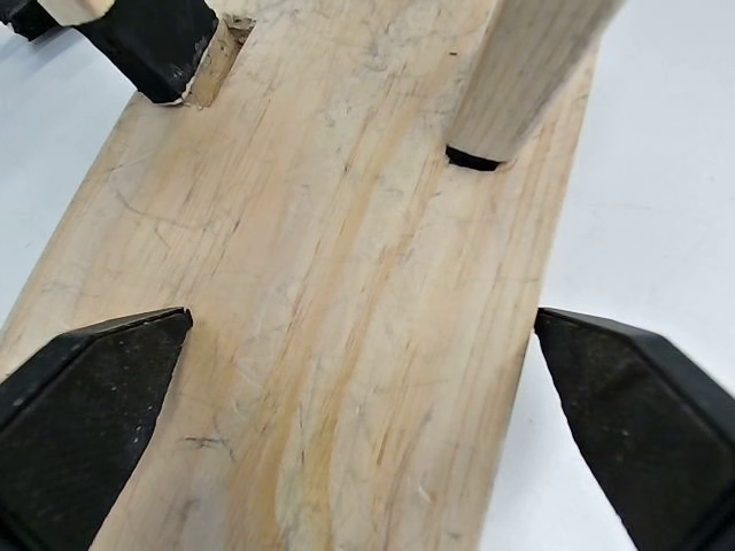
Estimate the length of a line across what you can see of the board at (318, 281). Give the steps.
True size: about 14.4 cm
Opposite edges: (64, 218), (529, 334)
Apparent size = sqrt((529 - 64)^2 + (334 - 218)^2) = 479 px
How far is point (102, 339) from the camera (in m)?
0.068
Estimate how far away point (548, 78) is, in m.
0.081
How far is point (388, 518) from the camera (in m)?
0.079
